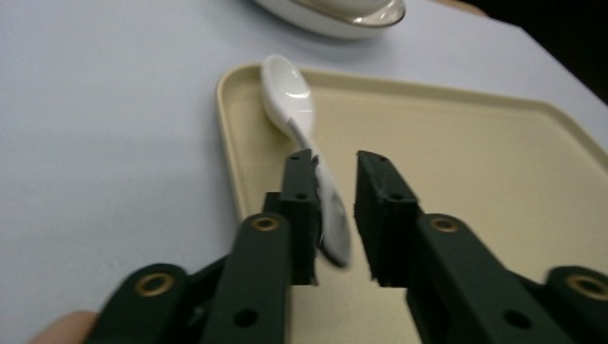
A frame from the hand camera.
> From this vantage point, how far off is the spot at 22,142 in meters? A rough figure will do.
Approx. 0.12 metres.
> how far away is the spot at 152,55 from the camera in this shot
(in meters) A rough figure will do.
Approx. 0.18 metres.
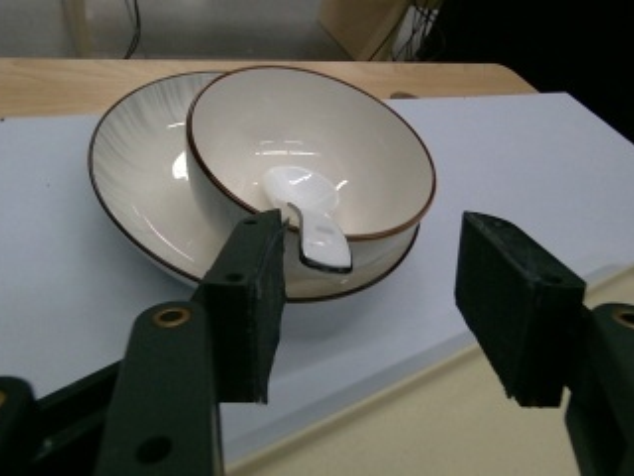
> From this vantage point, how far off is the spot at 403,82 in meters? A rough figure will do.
Approx. 0.47 metres.
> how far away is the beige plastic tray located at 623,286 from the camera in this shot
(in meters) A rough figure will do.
Approx. 0.30 metres.
